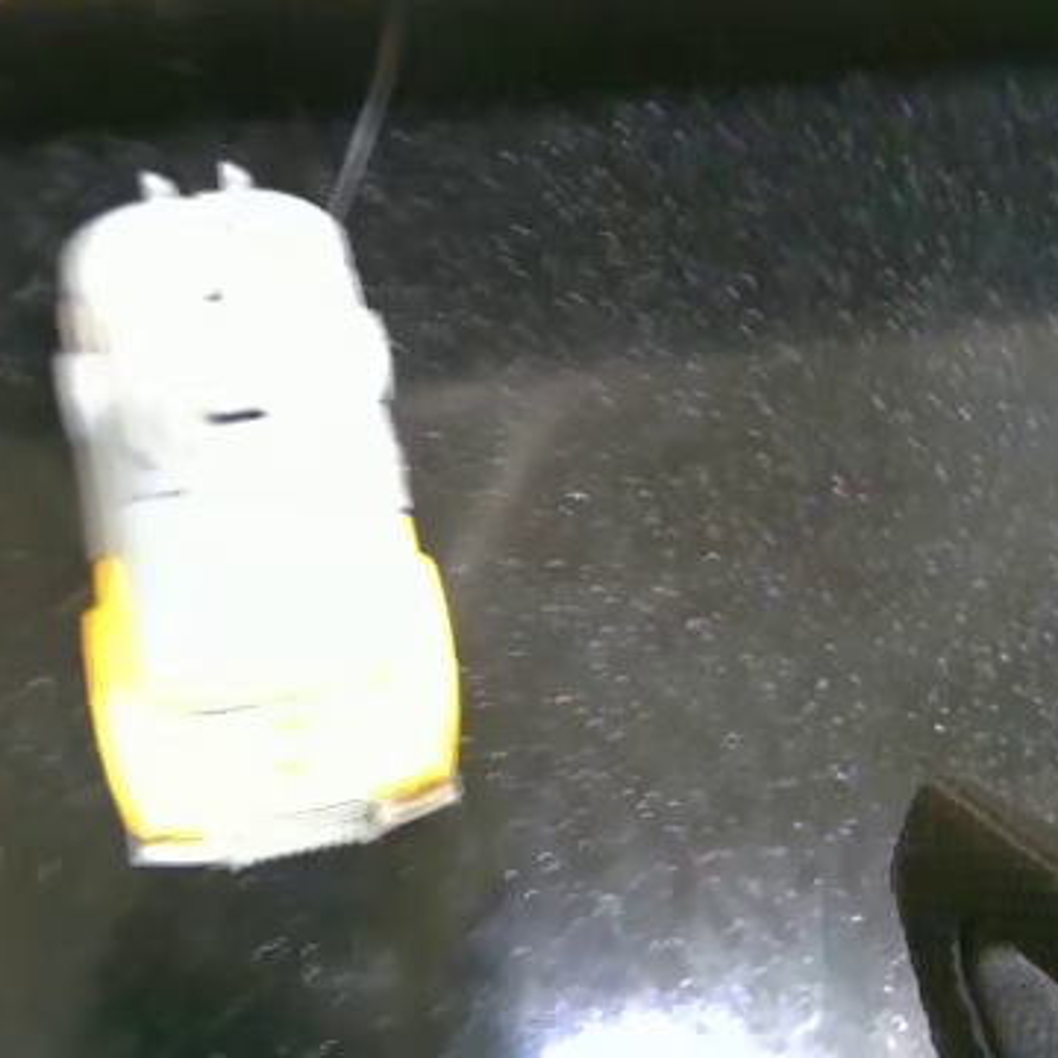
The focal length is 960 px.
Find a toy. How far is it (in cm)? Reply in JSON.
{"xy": [268, 636], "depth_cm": 12.7}
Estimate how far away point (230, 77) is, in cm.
24.7
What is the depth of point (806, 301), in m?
0.24
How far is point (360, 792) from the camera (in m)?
0.15
